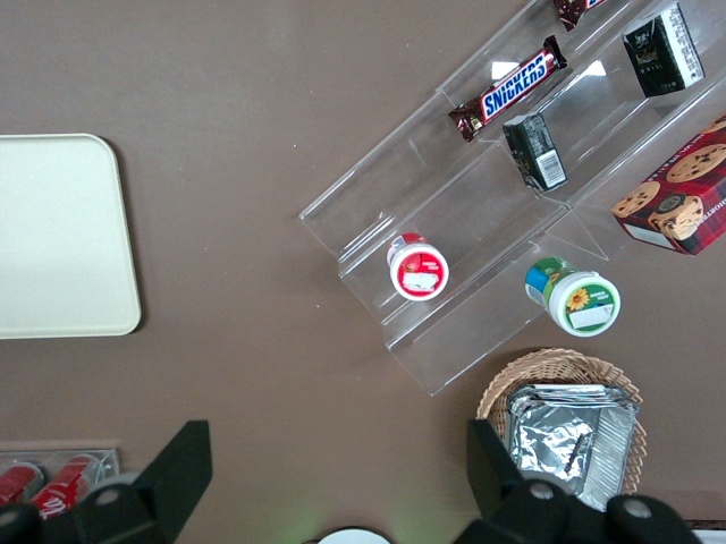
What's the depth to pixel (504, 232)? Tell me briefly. Roughly 23.0 inches from the viewpoint.
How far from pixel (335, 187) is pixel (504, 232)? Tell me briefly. Approximately 8.9 inches.
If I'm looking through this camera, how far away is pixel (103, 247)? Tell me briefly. About 22.7 inches from the camera.
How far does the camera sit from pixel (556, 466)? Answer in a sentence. It's 24.3 inches away.
